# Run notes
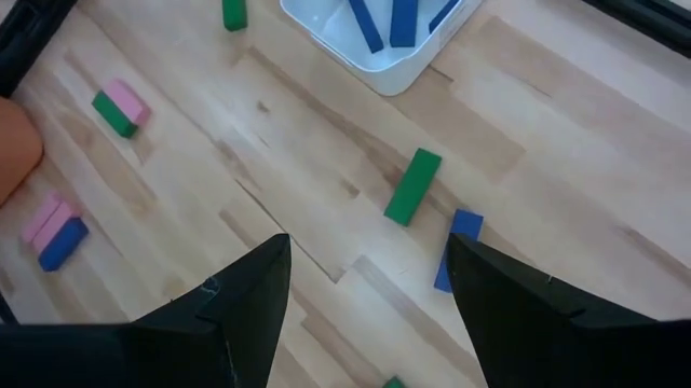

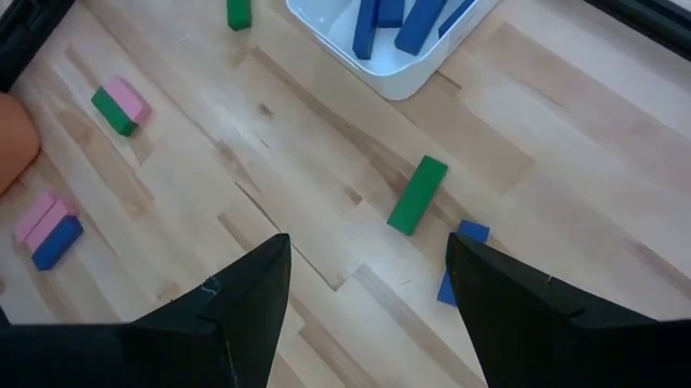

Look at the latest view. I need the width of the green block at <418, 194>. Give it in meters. 0.026 metres
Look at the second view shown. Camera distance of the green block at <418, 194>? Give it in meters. 0.324 metres
